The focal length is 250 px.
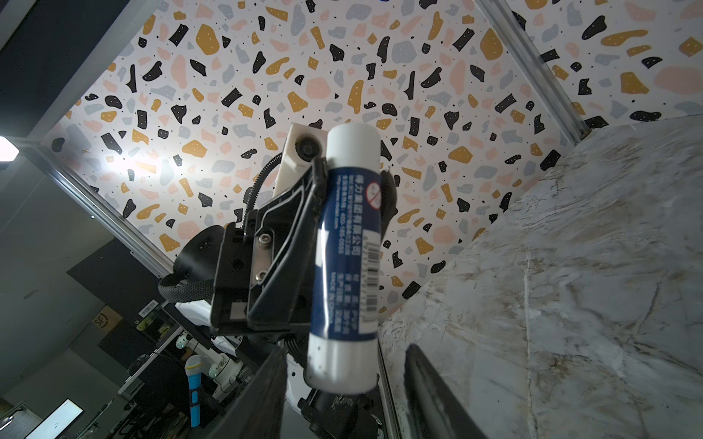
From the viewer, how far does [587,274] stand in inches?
14.41

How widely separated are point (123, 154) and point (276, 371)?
0.821 m

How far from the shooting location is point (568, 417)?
0.895 ft

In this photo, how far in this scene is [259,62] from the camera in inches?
24.70

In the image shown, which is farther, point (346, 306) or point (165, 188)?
point (165, 188)

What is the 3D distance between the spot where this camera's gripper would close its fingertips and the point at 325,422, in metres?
0.350

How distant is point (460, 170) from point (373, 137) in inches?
25.68

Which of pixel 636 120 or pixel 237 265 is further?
pixel 636 120

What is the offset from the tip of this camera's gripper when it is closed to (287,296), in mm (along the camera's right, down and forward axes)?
(-27, -15, 23)

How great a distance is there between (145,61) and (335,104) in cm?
48.7

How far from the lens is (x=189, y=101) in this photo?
0.637 m

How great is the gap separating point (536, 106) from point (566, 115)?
0.242 feet

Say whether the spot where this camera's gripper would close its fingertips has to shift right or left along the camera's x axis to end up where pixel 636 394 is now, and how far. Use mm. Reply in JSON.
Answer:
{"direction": "right", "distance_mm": 295}

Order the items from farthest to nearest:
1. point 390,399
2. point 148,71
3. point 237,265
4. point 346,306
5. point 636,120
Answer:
point 148,71 → point 636,120 → point 390,399 → point 237,265 → point 346,306

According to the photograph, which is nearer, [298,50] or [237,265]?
[237,265]

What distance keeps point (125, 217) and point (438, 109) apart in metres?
0.878

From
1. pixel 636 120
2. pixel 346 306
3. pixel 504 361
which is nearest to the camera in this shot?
pixel 346 306

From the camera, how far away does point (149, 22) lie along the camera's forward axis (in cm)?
61.2

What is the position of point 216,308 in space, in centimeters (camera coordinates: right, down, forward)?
(-7.1, 4.7, 13.5)

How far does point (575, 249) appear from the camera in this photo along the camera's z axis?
0.410 m

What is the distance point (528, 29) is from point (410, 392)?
0.788 metres

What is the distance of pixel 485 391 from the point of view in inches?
13.94

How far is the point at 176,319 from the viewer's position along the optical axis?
1.313ft

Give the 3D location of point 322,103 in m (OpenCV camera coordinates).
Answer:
(-0.063, -0.278, 0.644)

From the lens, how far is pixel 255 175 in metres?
0.668

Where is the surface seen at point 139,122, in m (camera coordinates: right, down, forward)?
(-0.535, -0.232, 0.639)

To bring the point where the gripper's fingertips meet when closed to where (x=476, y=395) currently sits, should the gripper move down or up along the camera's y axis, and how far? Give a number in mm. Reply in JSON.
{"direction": "down", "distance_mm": 193}
